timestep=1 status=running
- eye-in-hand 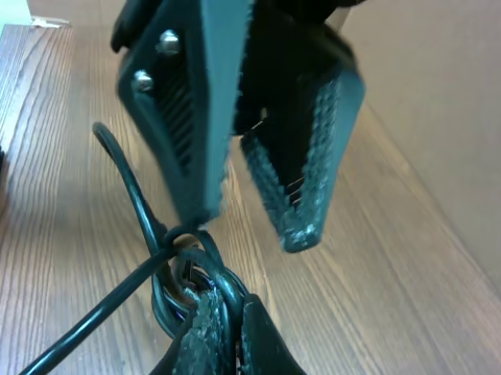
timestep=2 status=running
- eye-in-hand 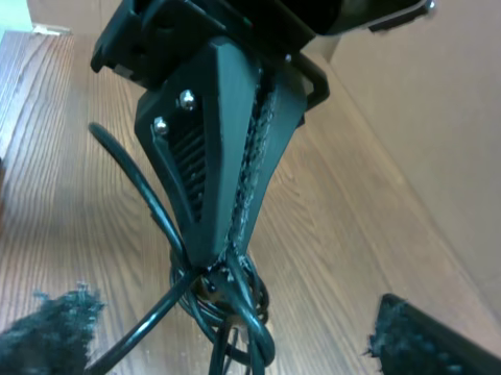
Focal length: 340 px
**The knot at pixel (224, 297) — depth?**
12.0 centimeters

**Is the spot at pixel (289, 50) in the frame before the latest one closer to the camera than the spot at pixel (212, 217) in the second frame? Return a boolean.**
False

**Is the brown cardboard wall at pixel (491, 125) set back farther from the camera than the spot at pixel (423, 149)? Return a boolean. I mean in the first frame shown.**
False

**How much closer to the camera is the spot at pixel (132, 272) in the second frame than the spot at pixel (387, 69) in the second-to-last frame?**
30.4 centimeters

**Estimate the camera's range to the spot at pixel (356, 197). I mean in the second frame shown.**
65.0 centimeters

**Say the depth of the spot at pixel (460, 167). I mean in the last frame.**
61.0 centimeters

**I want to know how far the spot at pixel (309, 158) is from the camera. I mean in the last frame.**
68.9 centimeters

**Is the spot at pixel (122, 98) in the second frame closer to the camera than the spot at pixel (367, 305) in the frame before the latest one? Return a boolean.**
False

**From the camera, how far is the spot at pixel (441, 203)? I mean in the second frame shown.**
64.5 centimeters

